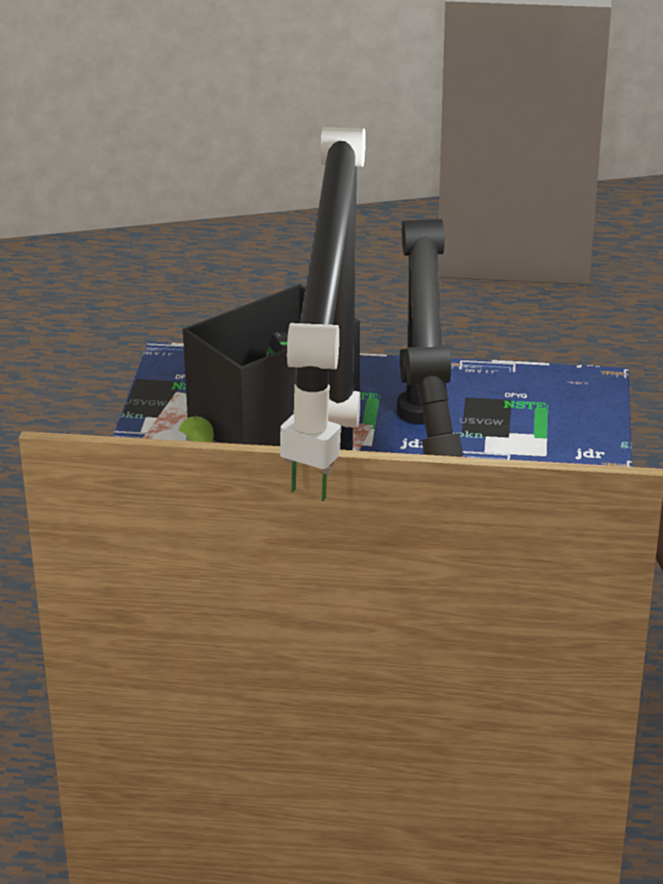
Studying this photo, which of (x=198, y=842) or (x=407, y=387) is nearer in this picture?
(x=198, y=842)

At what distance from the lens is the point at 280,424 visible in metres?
3.895

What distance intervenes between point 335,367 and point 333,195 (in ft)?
1.440

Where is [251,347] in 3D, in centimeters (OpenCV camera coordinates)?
(-16.7, -19.8, 402.0)

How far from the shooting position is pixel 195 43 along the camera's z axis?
626.8cm

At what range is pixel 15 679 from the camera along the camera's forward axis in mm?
4616

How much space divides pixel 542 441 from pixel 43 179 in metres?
2.981

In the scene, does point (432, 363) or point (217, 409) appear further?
point (217, 409)

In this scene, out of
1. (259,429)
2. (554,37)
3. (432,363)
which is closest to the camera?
(432,363)

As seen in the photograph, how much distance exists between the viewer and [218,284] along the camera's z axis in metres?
6.236

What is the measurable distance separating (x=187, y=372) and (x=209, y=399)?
79 millimetres

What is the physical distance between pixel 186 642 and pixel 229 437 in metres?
0.568

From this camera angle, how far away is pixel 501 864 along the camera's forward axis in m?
3.683

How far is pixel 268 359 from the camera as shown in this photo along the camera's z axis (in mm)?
3789

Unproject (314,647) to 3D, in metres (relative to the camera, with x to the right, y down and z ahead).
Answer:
(-0.030, 0.368, 3.435)

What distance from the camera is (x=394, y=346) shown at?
5905mm

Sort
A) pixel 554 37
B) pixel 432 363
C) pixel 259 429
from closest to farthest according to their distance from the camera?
pixel 432 363
pixel 259 429
pixel 554 37

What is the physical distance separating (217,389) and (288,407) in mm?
149

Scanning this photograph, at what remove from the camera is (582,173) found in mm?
6005

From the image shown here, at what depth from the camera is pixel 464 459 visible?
3191 mm

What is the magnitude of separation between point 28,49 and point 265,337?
2513 mm

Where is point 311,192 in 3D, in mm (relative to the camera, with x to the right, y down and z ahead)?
(-70, -862, 6651)

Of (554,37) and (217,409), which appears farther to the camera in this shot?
(554,37)
